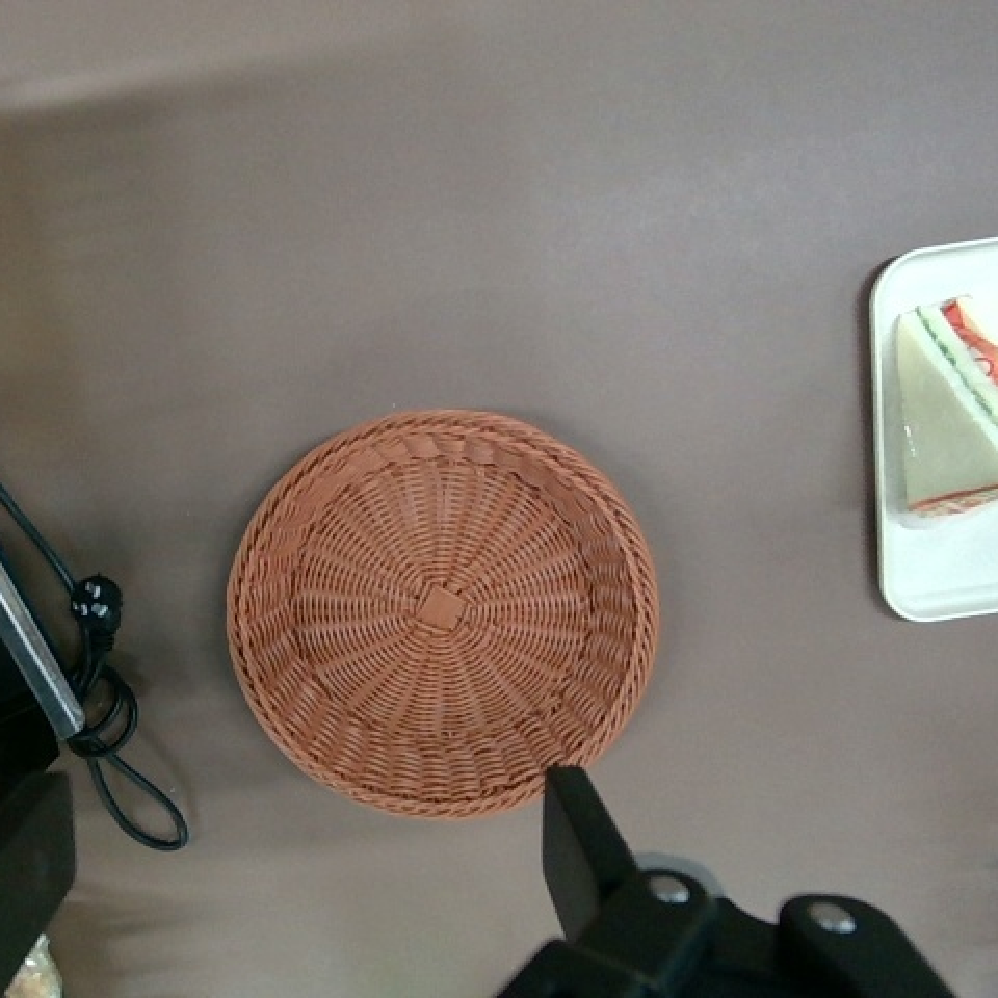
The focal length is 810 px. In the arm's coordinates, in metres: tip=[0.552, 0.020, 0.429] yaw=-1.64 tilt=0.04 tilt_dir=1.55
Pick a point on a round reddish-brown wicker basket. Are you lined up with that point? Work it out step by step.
Round reddish-brown wicker basket: at (441, 591)
Spot straight below the gripper: (413, 486)
Gap right in the image ≈ 0.019 m
Gap up in the image ≈ -0.077 m
Image right, in the arm's axes = (cos(yaw), sin(yaw)) = (cos(-1.64), sin(-1.64)) = (-0.069, -0.998)
Image up, in the arm's axes = (-sin(yaw), cos(yaw)) = (0.998, -0.069)
Move = gap right * image right + gap up * image up = 0.019 * (-0.069, -0.998) + (-0.077) * (0.998, -0.069) = (-0.078, -0.014) m
Target = tip + move = (0.552, 0.020) + (-0.078, -0.014) = (0.474, 0.006) m
Length of the move = sqrt((-0.078)^2 + (-0.014)^2) = 0.079 m
Lined up (within 0.02 m)? 0.079 >= 0.02, so no
